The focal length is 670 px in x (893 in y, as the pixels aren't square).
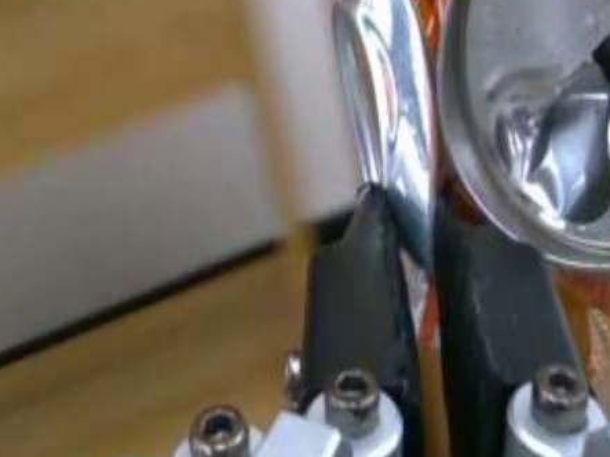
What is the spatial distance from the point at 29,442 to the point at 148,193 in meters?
0.329

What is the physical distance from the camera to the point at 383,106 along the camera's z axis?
141 millimetres

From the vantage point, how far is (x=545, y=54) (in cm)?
13.5

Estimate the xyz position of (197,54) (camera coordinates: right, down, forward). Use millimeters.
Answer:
(-74, -91, 475)

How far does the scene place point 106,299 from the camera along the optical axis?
106.2cm

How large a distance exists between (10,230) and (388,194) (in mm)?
972

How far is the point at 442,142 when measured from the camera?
0.447 ft

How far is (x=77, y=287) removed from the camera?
3.447 ft

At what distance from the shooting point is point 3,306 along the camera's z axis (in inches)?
41.07

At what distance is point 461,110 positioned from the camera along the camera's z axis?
138 mm

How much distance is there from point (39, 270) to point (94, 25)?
2.121ft

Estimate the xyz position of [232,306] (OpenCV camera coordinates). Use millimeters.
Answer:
(-94, 77, 887)

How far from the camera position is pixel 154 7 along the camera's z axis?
1.510 ft

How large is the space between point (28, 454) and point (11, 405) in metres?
0.086
